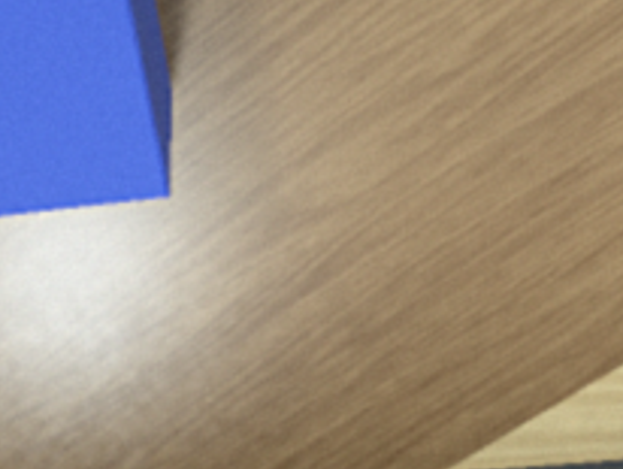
camera depth of point <83, 46> = 9.1 inches.
estimated depth of point <554, 243> = 13.3 inches.
farthest of point <107, 352> and point <521, 77> = Point <107, 352>.
lens-to-point <282, 219> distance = 12.7 inches.
camera range to point <585, 110> = 12.1 inches.
true distance point <107, 352> to point <512, 77> = 5.9 inches.
camera depth of point <512, 77> = 11.8 inches.
estimated 3D distance, point <83, 46> to point <521, 77> = 4.9 inches.
